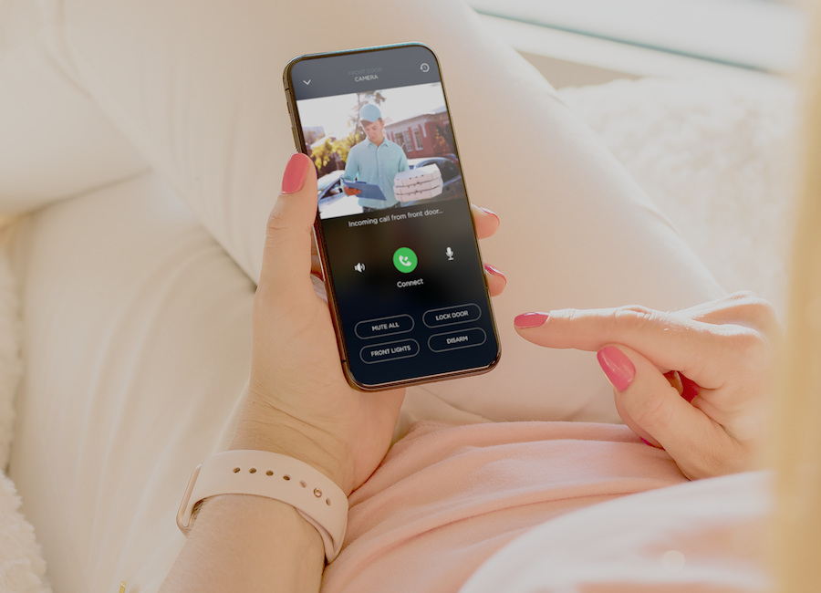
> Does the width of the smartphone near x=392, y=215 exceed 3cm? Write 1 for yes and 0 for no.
1
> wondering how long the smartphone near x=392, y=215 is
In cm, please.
14.6
